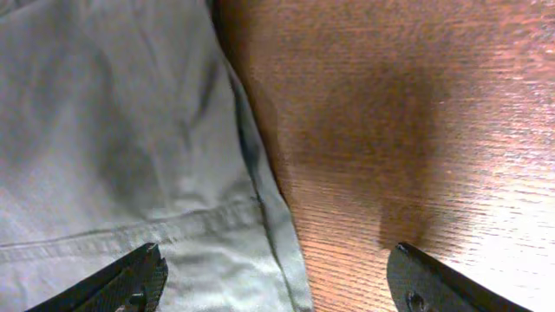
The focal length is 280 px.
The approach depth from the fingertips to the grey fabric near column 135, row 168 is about 6.0 cm.
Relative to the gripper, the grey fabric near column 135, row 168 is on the left.
